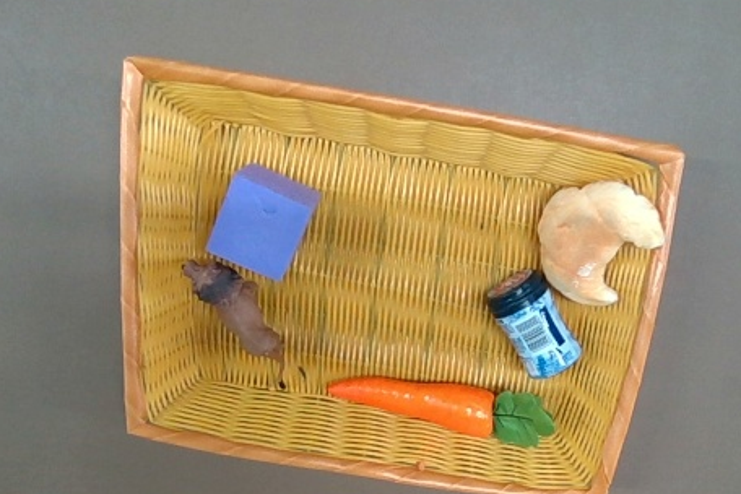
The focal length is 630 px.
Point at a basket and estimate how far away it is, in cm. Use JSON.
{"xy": [436, 192], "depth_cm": 50.0}
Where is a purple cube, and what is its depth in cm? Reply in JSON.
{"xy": [267, 210], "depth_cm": 44.5}
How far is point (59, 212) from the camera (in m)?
0.514
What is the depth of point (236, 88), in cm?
42.1
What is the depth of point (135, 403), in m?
0.487
